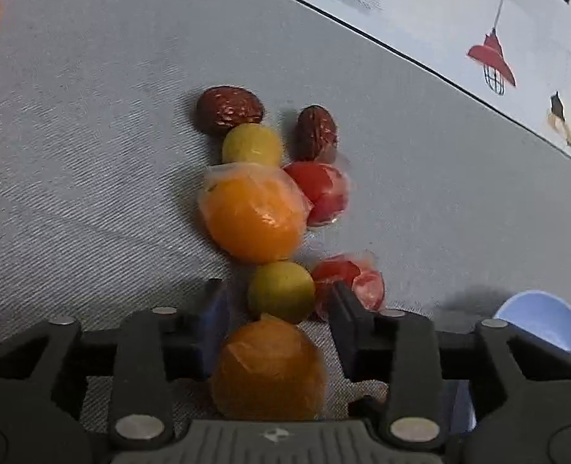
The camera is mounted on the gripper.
Of the point at (153, 226) and the point at (365, 16), the one nearer the lens is the point at (153, 226).
The point at (398, 288) sits 0.230 m from the camera.
The scene depth at the point at (57, 200) is 0.156 m.
The distance between the lens and the point at (64, 105) is 0.172 m.
Between the point at (442, 263) and the point at (260, 390), the object deeper in the scene is the point at (442, 263).
The distance of the point at (365, 16) from the point at (57, 200) is about 0.285 m.
The actual distance between the point at (260, 390) and the point at (442, 263) is close to 0.160 m.
